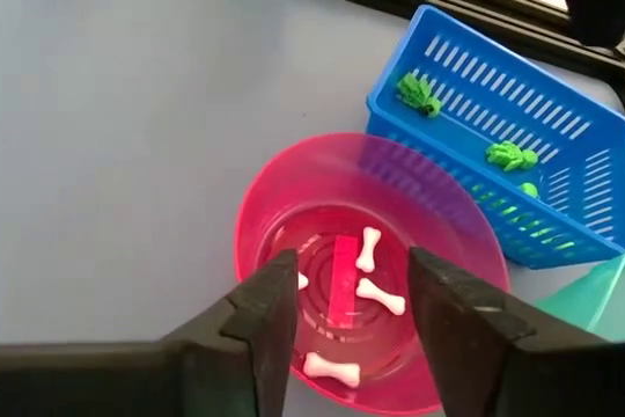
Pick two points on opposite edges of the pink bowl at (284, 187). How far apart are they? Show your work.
Physical span ≈ 11.5 cm
Edge pixels: (298, 376), (425, 158)
Span in the image = √((425 - 298)² + (376 - 158)²) = 252 px
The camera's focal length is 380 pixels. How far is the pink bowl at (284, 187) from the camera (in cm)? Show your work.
Depth = focal length · physical span / span in the image = 380 · 11.5 / 252 = 17.3 cm
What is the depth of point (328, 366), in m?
0.160
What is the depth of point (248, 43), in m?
0.259
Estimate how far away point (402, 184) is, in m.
0.198
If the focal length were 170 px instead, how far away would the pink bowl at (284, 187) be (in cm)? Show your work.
Depth = focal length · physical span / span in the image = 170 · 11.5 / 252 = 7.8 cm
